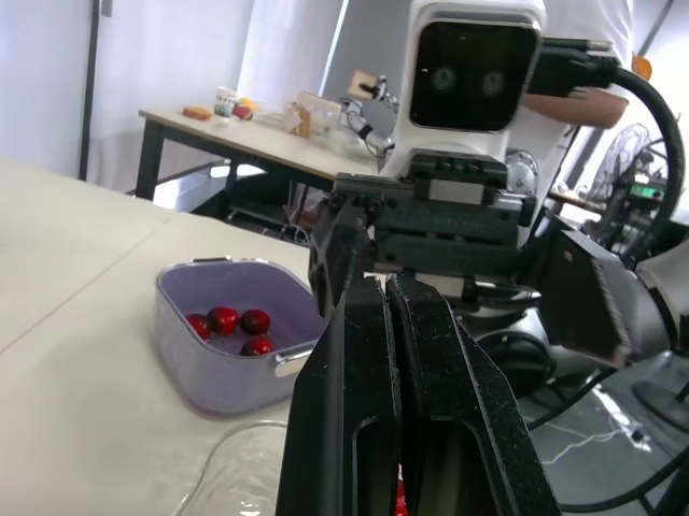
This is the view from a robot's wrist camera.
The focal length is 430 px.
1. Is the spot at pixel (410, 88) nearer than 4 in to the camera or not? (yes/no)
no
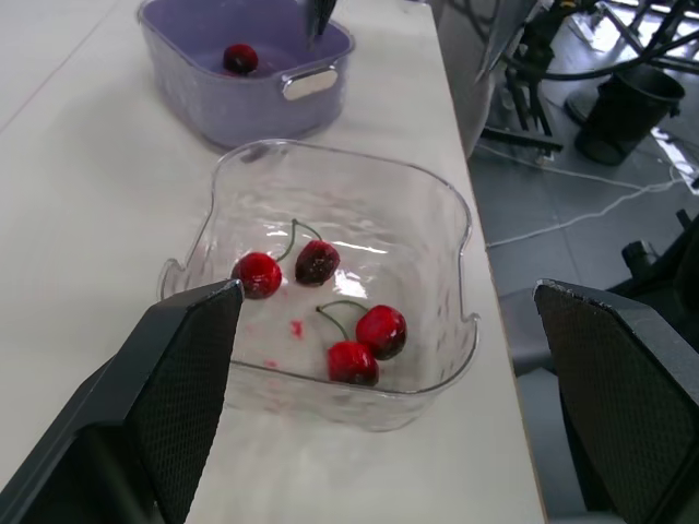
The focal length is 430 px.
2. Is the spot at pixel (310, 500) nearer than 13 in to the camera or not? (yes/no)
yes
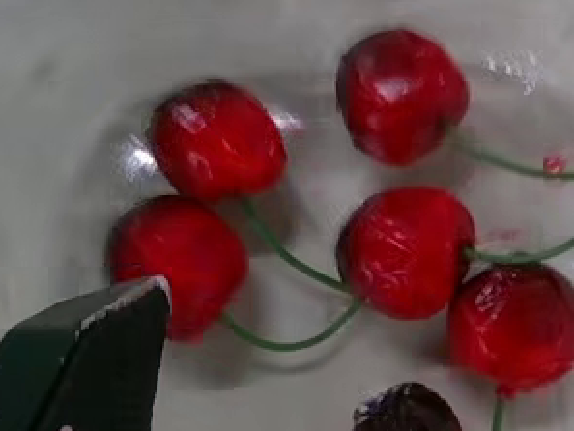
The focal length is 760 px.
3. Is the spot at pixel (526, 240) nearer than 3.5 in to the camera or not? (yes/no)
no
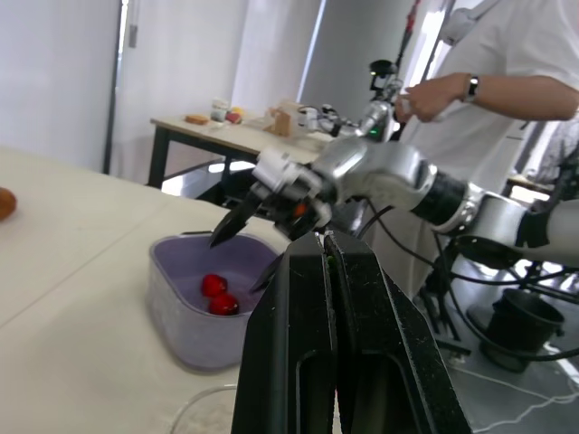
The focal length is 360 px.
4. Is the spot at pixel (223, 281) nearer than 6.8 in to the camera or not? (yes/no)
no
